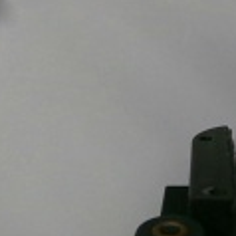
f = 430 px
How far into the scene is the surface at (193, 134), counting from the camera?
A: 6.3 cm
B: 1.6 cm
C: 3.2 cm
D: 12.4 cm
-> D
Give me the range from the camera to the surface at (165, 231).
A: 0.7 cm
B: 7.0 cm
C: 1.5 cm
D: 3.2 cm
-> B
what depth is the surface at (209, 155) at
A: 18.2 cm
B: 8.5 cm
-> B
